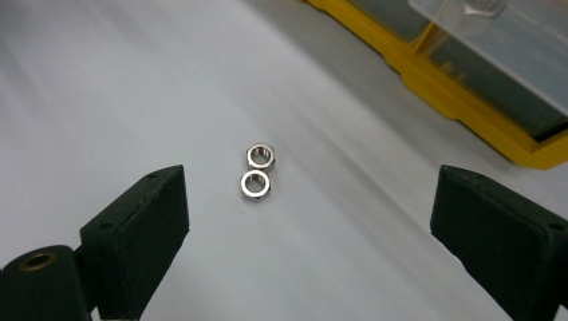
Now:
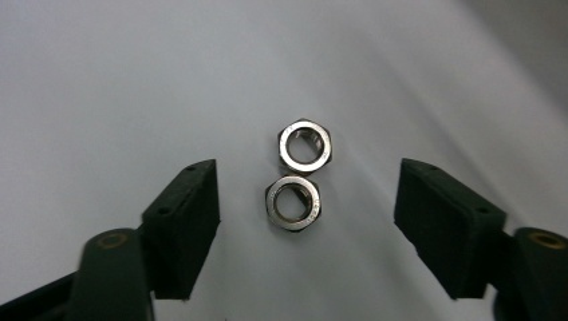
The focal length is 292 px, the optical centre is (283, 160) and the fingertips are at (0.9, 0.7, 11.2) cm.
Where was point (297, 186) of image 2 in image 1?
[257, 175]
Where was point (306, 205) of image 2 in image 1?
[263, 185]
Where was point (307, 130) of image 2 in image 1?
[261, 148]
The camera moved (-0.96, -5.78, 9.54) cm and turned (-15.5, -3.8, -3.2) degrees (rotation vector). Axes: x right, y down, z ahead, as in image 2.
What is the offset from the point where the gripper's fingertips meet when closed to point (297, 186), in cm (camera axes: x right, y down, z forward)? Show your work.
Match in image 1: (257, 175)
Lens distortion: small
Without the rotation = (257, 175) rotated by (15.5, 3.8, 3.2) degrees = (278, 94)
Parallax in y = 94 - 186 = -92 px
Pixels from centre = 94 - 160 = -66 px
Depth = (focal length * move down - pixels from centre * move ahead) / parallax = (292 * (-5.78) - (-66) * 9.54) / (-92) = (-1687.76 - (-629.64)) / (-92) = -1058.12 / (-92) = 11.5 cm
Right of the camera = (x - centre x) * depth / focal length = (297 - 283) * 11.5 / 292 = 0.6 cm
Down from the camera = (y - centre y) * depth / focal length = (186 - 160) * 11.5 / 292 = 1.0 cm
Offset = (right, down, depth) - fingertips = (0.6, 1.0, 11.5) - (0.9, 0.7, 11.2) = (-0.3, 0.3, 0.3) cm
Between the fingers? yes
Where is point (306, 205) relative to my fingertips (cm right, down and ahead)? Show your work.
Match in image 1: (263, 185)
Lens distortion: small
Without the rotation = (263, 185) rotated by (15.5, 3.8, 3.2) degrees = (283, 105)
Parallax in y = 105 - 205 = -100 px
Pixels from centre = 105 - 160 = -55 px
Depth = (focal length * move down - pixels from centre * move ahead) / parallax = (292 * (-5.78) - (-55) * 9.54) / (-100) = (-1687.76 - (-524.7)) / (-100) = -1163.06 / (-100) = 11.6 cm
Right of the camera = (x - centre x) * depth / focal length = (306 - 283) * 11.6 / 292 = 0.9 cm
Down from the camera = (y - centre y) * depth / focal length = (205 - 160) * 11.6 / 292 = 1.8 cm
Offset = (right, down, depth) - fingertips = (0.9, 1.8, 11.6) - (0.9, 0.7, 11.2) = (0.0, 1.1, 0.4) cm
Between the fingers? maybe
